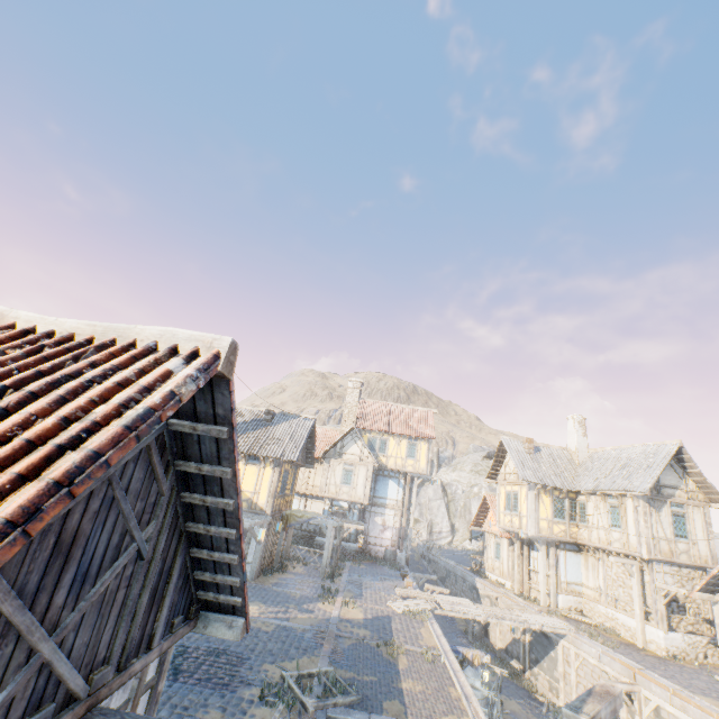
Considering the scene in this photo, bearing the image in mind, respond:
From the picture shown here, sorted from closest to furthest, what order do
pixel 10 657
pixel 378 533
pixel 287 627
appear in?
pixel 10 657 → pixel 287 627 → pixel 378 533

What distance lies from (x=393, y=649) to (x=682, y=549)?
634 inches

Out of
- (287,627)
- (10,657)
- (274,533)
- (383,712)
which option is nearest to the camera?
(10,657)

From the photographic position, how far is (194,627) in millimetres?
4707

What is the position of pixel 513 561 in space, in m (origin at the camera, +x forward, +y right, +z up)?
(26.28, 11.29, -14.74)

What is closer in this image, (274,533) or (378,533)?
(274,533)

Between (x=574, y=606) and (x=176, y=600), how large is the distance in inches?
999

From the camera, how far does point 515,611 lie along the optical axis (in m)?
19.4

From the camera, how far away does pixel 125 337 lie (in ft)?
10.2

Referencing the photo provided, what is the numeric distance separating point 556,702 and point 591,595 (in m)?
6.15

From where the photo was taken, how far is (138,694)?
4.06m

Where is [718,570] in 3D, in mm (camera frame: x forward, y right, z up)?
(14250, 14228, -8350)

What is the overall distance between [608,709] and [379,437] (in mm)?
26571

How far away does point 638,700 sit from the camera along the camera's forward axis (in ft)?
44.2

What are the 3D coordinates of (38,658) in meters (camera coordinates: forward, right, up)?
(2.39, -2.13, -1.99)

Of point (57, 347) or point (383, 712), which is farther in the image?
point (383, 712)

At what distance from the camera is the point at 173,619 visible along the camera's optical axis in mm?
4195

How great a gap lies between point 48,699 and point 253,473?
704 inches

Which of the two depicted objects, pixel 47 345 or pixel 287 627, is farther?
pixel 287 627

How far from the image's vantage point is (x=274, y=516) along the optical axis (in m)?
19.9

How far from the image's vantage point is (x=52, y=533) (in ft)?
7.83

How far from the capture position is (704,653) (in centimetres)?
1667

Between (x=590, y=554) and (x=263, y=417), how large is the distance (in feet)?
70.5
